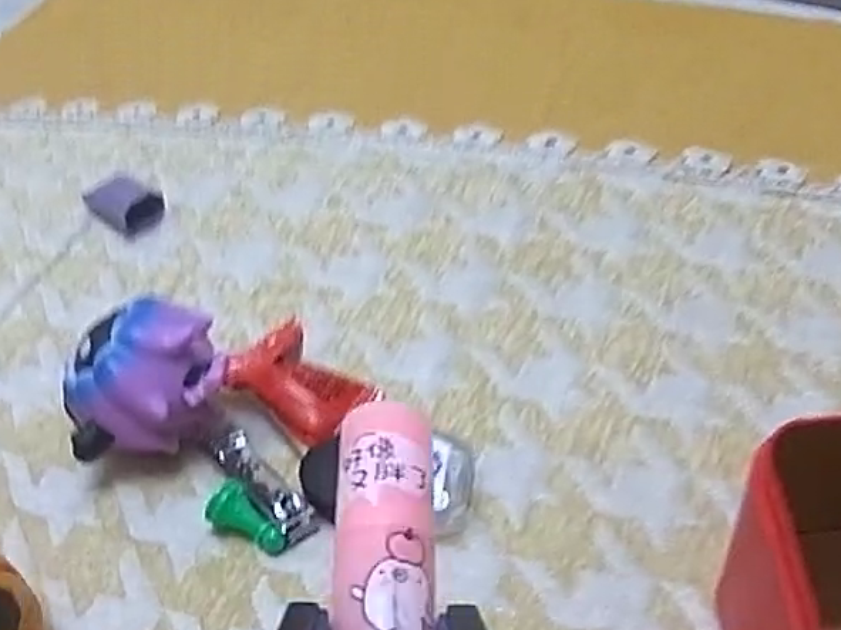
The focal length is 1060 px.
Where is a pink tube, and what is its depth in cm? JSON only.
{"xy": [380, 582], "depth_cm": 14.1}
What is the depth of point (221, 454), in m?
0.345
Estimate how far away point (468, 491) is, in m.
0.325
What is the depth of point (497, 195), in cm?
44.4
